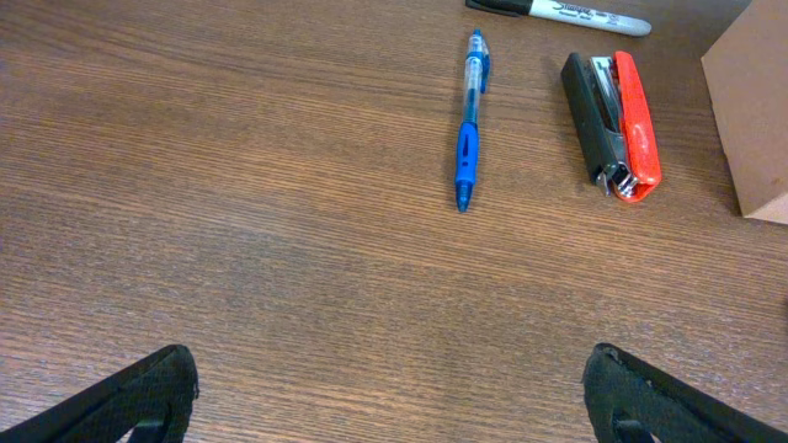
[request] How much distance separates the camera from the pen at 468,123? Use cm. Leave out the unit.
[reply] 23.1
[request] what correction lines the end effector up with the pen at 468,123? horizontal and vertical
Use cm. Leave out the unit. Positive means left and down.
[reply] -4.3, -2.2
